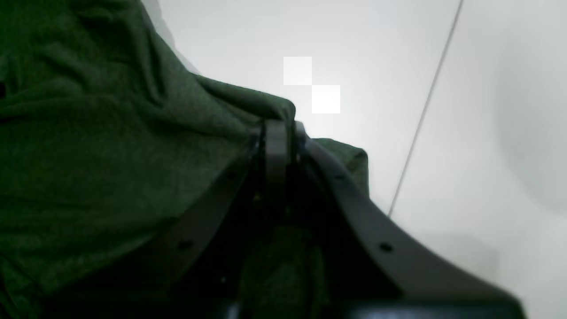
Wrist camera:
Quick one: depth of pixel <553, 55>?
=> ~15.3cm
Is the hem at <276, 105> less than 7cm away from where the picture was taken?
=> no
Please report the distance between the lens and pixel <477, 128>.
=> ~15.5cm
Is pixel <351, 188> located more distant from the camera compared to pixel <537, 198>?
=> no
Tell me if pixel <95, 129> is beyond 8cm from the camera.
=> yes
